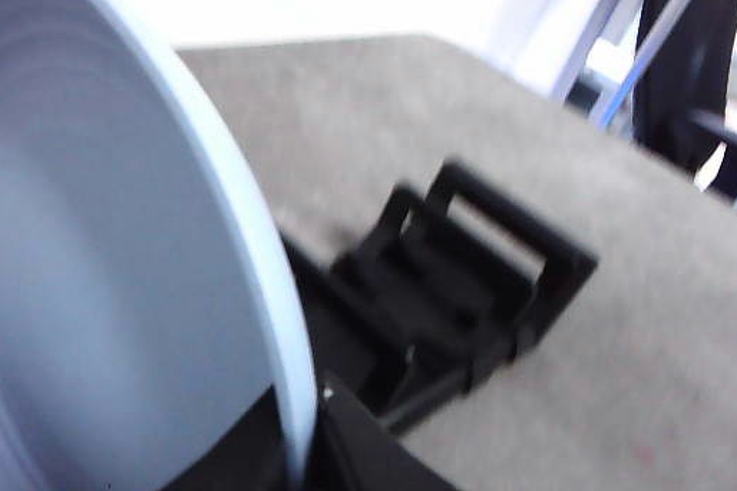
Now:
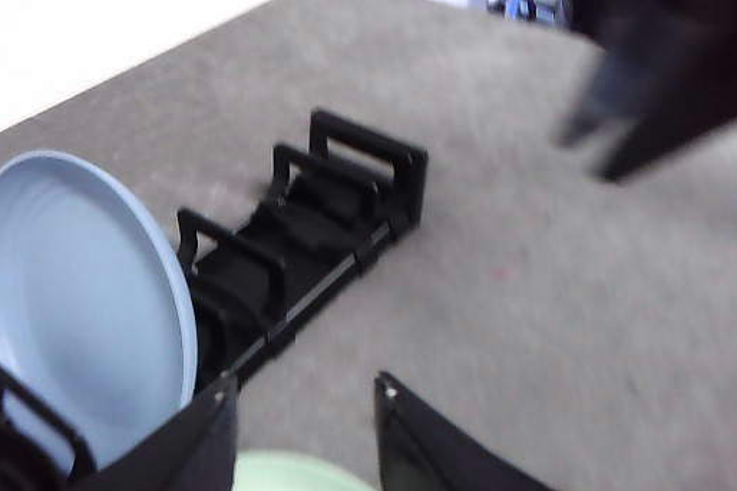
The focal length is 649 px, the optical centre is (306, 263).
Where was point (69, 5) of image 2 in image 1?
out of view
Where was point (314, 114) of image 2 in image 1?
[448, 165]
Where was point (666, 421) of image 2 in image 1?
out of view
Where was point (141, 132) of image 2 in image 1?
hidden
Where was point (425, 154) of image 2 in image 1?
[593, 260]
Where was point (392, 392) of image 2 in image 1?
on the gripper
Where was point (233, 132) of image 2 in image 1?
[312, 156]
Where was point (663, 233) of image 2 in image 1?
out of view
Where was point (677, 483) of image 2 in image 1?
out of view
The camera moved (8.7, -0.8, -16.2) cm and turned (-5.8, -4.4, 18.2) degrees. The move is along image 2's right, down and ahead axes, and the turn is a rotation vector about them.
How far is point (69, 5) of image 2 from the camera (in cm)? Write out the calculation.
Same point in image 1: out of view, so can't triangulate
Depth by eye ≈ 70.0 cm
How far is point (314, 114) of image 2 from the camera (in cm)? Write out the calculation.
Same point in image 1: (448, 165)
Lens distortion: small
Corrected for the turn = (448, 165) rotated by (5.8, 4.4, -18.2) degrees = (454, 46)
Disparity in x = 454 - 314 = 140 px
Pixels from centre = 454 - 306 = 148 px
Depth = (focal length * move right - pixels from centre * move ahead) / disparity = (649 * 8.7 - 148 * (-16.2)) / 140 = (5646.3 - (-2397.6)) / 140 = 8043.9 / 140 = 57.5 cm
